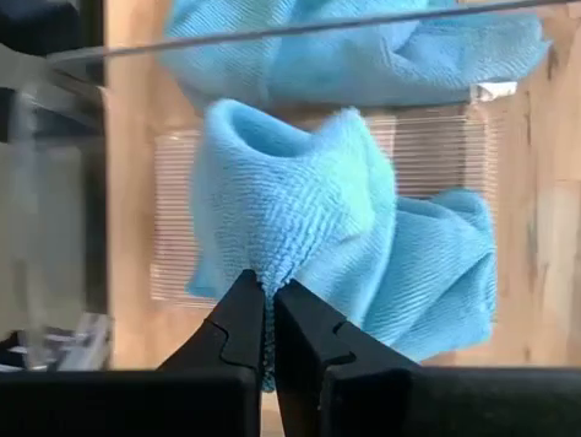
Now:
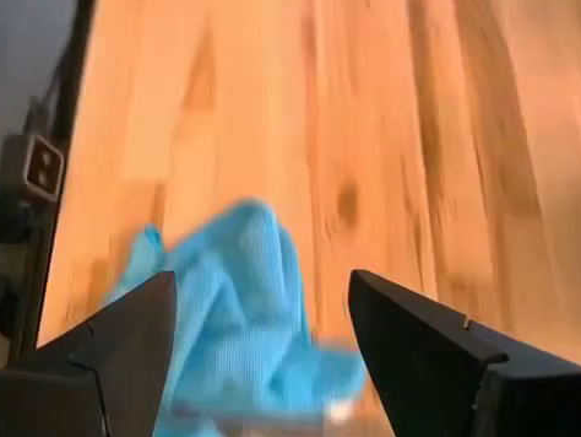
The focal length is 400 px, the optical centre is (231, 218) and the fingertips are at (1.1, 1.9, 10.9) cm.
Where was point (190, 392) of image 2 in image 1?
[294, 69]
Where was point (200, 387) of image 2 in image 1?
[308, 58]
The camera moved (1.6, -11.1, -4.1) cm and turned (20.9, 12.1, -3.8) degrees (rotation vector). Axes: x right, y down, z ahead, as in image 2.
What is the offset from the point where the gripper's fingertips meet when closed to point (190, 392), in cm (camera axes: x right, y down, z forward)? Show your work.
Same point in image 1: (294, 69)
Lens distortion: small
Without the rotation = (294, 69) rotated by (-20.9, -12.1, 3.8) degrees = (211, 224)
Shift in y = 224 − 392 = -168 px
Pixels from centre = 224 − 218 = 6 px
Depth = (focal length × move down − pixels from centre × move ahead) / shift = (400 × (-11.1) − 6 × (-4.1)) / (-168) = (-4440 − (-24.6)) / (-168) = -4415.4 / (-168) = 26.3 cm
Right of the camera = (x − centre x) × depth / focal length = (190 − 231) × 26.3 / 400 = -2.7 cm
Down from the camera = (y − centre y) × depth / focal length = (392 − 218) × 26.3 / 400 = 11.4 cm
Offset = (right, down, depth) − fingertips = (-2.7, 11.4, 26.3) − (1.1, 1.9, 10.9) = (-3.8, 9.5, 15.4) cm
Would the fingertips close on that exact spot? no
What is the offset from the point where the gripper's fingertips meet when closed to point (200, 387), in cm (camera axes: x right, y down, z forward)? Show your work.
Same point in image 1: (308, 58)
Lens distortion: small
Without the rotation = (308, 58) rotated by (-20.9, -12.1, 3.8) degrees = (224, 216)
Shift in y = 216 − 387 = -171 px
Pixels from centre = 216 − 218 = -2 px
Depth = (focal length × move down − pixels from centre × move ahead) / shift = (400 × (-11.1) − (-2) × (-4.1)) / (-171) = (-4440 − 8.2) / (-171) = -4448.2 / (-171) = 26.0 cm
Right of the camera = (x − centre x) × depth / focal length = (200 − 231) × 26.0 / 400 = -2.0 cm
Down from the camera = (y − centre y) × depth / focal length = (387 − 218) × 26.0 / 400 = 11.0 cm
Offset = (right, down, depth) − fingertips = (-2.0, 11.0, 26.0) − (1.1, 1.9, 10.9) = (-3.1, 9.1, 15.1) cm
Would the fingertips close on that exact spot? no
